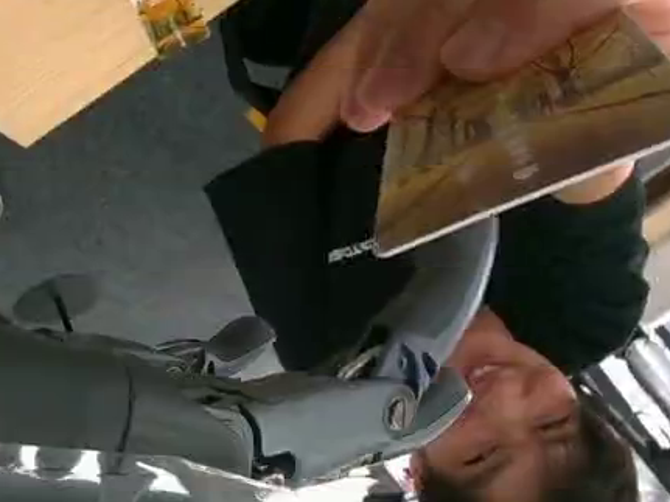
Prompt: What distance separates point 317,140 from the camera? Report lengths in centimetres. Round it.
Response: 82 cm

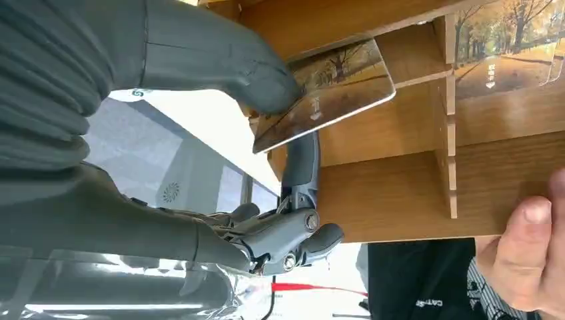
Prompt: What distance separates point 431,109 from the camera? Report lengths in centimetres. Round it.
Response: 20 cm

